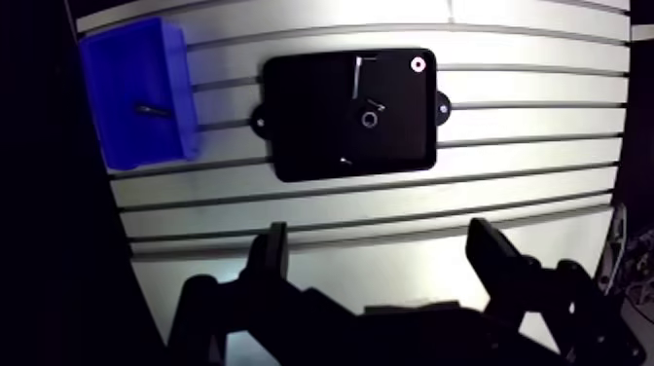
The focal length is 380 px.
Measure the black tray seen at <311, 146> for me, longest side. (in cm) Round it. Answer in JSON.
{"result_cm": 25}
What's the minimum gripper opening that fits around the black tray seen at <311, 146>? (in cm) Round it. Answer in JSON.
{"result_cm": 15}
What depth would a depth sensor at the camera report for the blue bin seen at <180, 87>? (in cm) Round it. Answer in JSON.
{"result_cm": 38}
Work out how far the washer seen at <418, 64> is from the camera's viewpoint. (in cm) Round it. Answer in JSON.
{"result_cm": 41}
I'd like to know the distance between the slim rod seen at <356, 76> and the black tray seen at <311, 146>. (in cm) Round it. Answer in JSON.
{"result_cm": 10}
